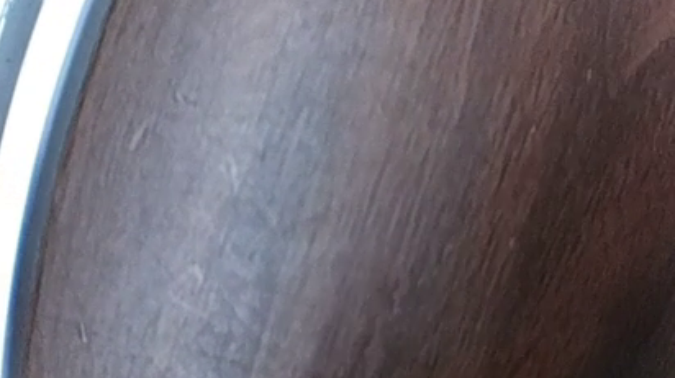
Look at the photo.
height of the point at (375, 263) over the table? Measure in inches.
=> ~0.0 inches
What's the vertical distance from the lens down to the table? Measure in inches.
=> ~3.4 inches
